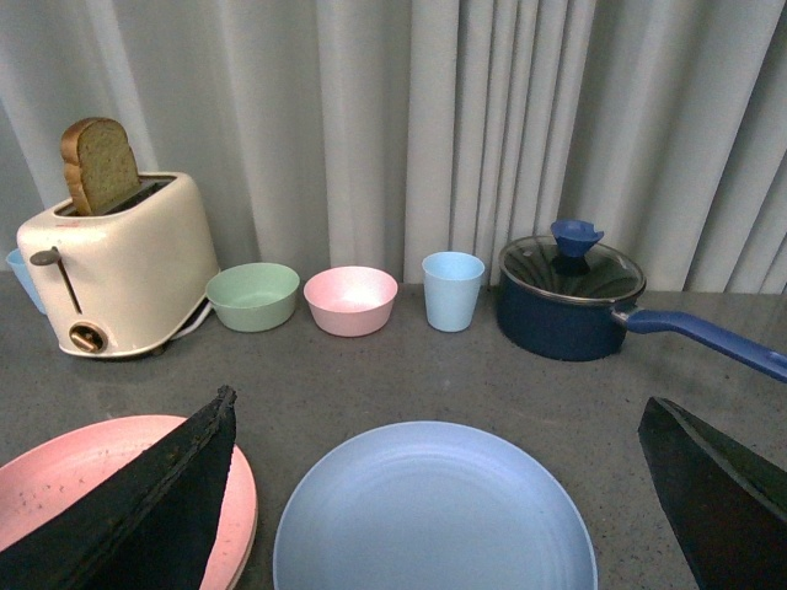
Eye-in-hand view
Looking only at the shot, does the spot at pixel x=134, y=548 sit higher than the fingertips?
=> no
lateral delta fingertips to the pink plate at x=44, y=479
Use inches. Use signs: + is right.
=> -11.4
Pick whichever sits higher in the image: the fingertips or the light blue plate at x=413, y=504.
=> the fingertips
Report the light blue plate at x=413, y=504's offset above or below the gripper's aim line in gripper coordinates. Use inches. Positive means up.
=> -10.6
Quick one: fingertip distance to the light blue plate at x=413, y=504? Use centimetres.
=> 32.4
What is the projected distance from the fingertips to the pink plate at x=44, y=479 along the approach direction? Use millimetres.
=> 189
